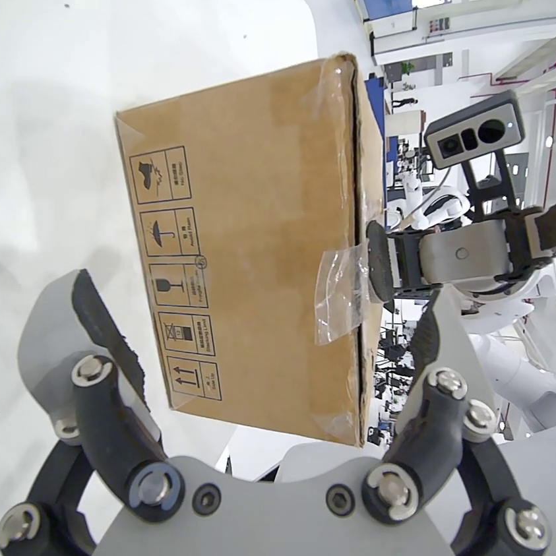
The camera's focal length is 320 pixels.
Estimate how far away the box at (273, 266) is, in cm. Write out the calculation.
True size: about 23.3 cm
Endpoints: (239, 81), (304, 435)
Size in pixels = sqrt((304 - 239)^2 + (435 - 81)^2) = 360 px
Distance from the camera = focal length * true size / size in pixels = 320 * 23.3 / 360 = 20.7 cm
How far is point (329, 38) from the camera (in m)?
3.628
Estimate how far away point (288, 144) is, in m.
0.176
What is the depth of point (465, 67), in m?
6.071
